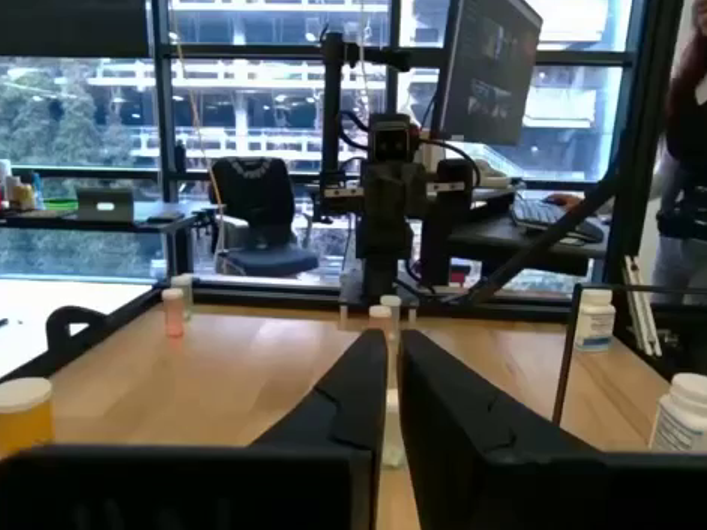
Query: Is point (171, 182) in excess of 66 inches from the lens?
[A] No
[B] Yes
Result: B
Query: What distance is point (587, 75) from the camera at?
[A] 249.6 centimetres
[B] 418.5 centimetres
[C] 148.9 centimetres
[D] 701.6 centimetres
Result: A
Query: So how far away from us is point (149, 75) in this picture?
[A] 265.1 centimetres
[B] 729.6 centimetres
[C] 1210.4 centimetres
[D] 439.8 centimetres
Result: A
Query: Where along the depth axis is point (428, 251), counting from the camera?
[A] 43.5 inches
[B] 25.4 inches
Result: A
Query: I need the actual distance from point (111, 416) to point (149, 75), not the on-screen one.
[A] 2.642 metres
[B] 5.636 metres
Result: A
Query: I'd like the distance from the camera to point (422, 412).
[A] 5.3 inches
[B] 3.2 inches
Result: B
